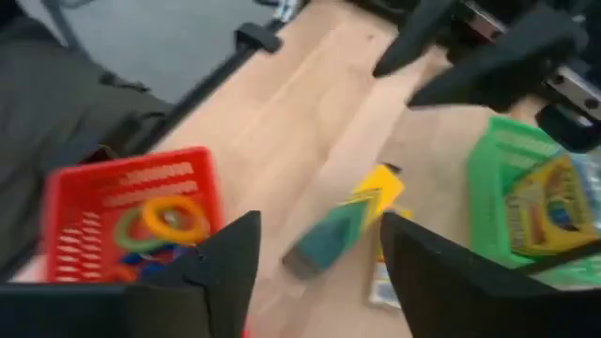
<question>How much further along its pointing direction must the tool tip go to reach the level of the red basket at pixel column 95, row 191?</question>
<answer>12.6 cm</answer>
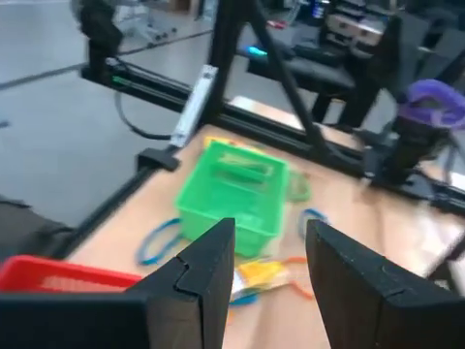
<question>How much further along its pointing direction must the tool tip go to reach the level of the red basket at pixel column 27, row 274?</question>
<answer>10.1 cm</answer>
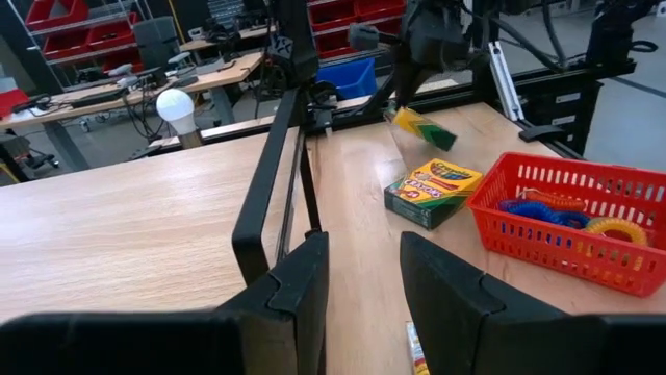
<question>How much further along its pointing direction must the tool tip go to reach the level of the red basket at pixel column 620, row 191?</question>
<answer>19.5 cm</answer>
